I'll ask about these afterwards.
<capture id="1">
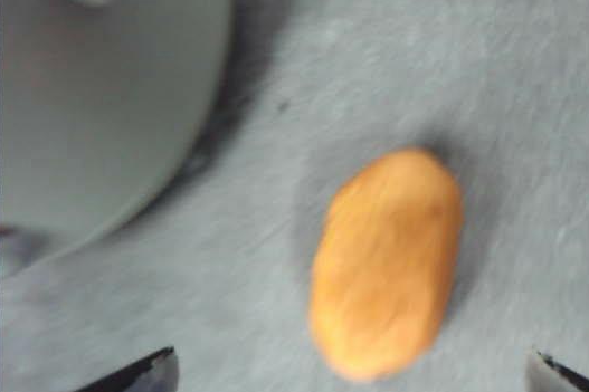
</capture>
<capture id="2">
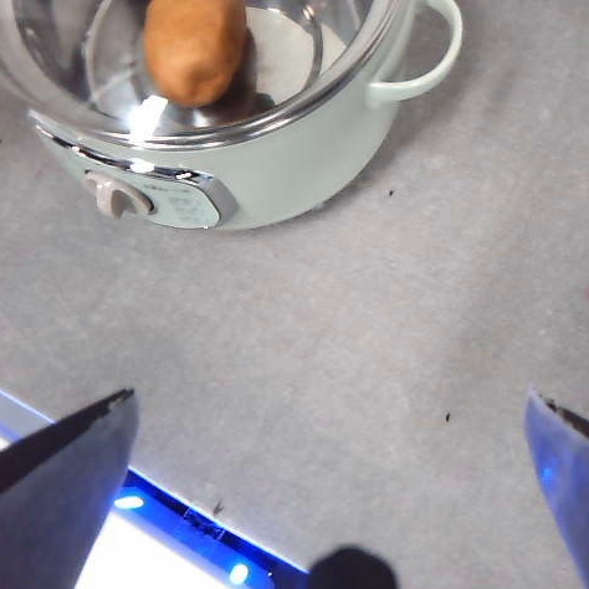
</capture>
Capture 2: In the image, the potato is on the left.
